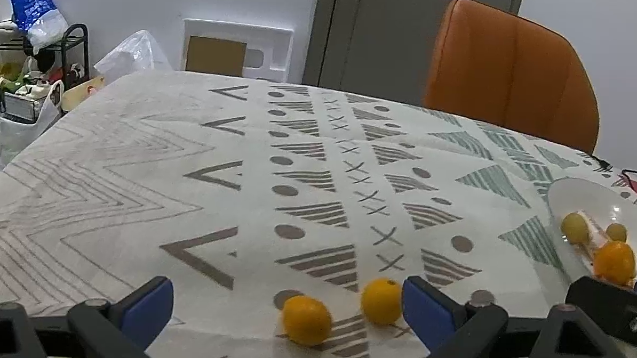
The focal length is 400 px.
- Sweeping your eyes across from the left edge, would the yellow-green round fruit at (575, 229) be seen before or after the midpoint?
[A] before
[B] after
- [B]
- After rotating the image a quarter turn to the left, would the small orange fruit at (306, 318) sit above or below the yellow-green round fruit at (575, 229)?
[A] above
[B] below
- [B]
- Ranked by vertical place in the image, with rank 1 nearest the top edge, which of the small orange fruit at (306, 318) or the yellow-green round fruit at (575, 229) has the higher-numbered rank?
[A] the yellow-green round fruit
[B] the small orange fruit
- [B]
